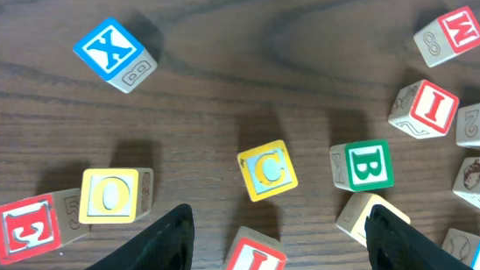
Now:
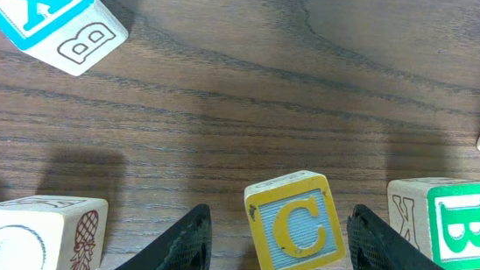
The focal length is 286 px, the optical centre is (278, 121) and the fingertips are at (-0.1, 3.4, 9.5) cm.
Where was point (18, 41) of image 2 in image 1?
[104, 76]
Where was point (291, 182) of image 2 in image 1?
[264, 146]
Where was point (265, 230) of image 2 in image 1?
[250, 172]
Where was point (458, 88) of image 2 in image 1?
[374, 84]
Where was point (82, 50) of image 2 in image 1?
[133, 77]
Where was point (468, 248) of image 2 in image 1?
[369, 177]
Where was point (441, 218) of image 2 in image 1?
[352, 161]
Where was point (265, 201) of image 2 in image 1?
[249, 156]
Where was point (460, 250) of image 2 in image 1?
[365, 178]
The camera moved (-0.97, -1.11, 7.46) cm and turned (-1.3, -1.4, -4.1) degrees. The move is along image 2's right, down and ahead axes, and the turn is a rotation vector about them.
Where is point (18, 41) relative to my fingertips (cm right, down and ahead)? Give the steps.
Match in image 1: (104, 76)
Lens distortion: small
With the camera's turn undone = (104, 76) rotated by (1.3, 1.4, 4.1) degrees = (117, 58)
Disparity in x = 117 - 18 = 99 px
Pixels from centre = 117 - 278 = -161 px
Depth = (focal length * move right - pixels from centre * move ahead) / disparity = (286 * (-0.97) - (-161) * 7.46) / 99 = (-277.42 - (-1201.06)) / 99 = 923.64 / 99 = 9.3 cm
Right of the camera = (x - centre x) * depth / focal length = (18 - 278) * 9.3 / 286 = -8.5 cm
Down from the camera = (y - centre y) * depth / focal length = (41 - 121) * 9.3 / 286 = -2.6 cm
Offset = (right, down, depth) - fingertips = (-8.5, -2.6, 9.3) - (-0.1, 3.4, 9.5) = (-8.4, -6.0, -0.2) cm
Between the fingers? no
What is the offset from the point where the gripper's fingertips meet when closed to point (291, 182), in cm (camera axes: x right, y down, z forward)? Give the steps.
Match in image 1: (264, 146)
Lens distortion: small
With the camera's turn undone = (264, 146) rotated by (1.3, 1.4, 4.1) degrees = (269, 139)
Disparity in y = 139 - 182 = -43 px
Pixels from centre = 139 - 121 = 18 px
Depth = (focal length * move down - pixels from centre * move ahead) / disparity = (286 * (-1.11) - 18 * 7.46) / (-43) = (-317.46 - 134.28) / (-43) = -451.74 / (-43) = 10.5 cm
Right of the camera = (x - centre x) * depth / focal length = (291 - 278) * 10.5 / 286 = 0.5 cm
Down from the camera = (y - centre y) * depth / focal length = (182 - 121) * 10.5 / 286 = 2.2 cm
Offset = (right, down, depth) - fingertips = (0.5, 2.2, 10.5) - (-0.1, 3.4, 9.5) = (0.6, -1.2, 1.0) cm
Between the fingers? maybe
